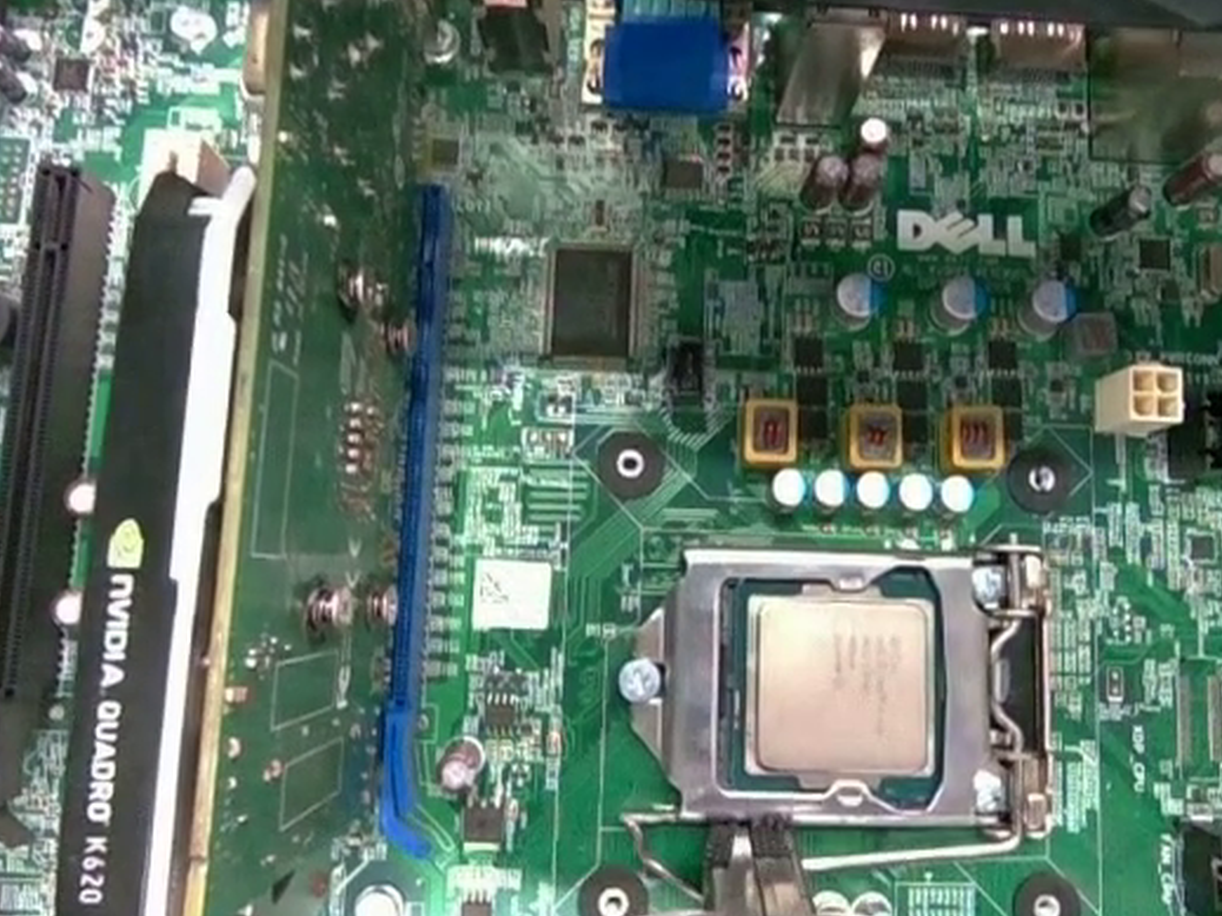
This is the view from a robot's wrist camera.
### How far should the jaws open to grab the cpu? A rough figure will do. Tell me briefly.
The cpu has a width of 3 cm.

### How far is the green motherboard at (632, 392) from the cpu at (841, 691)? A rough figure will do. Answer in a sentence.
The straight-line distance between the green motherboard and the cpu is 6 cm.

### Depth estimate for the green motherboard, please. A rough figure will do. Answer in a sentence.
The green motherboard appears at a camera distance of 17 cm.

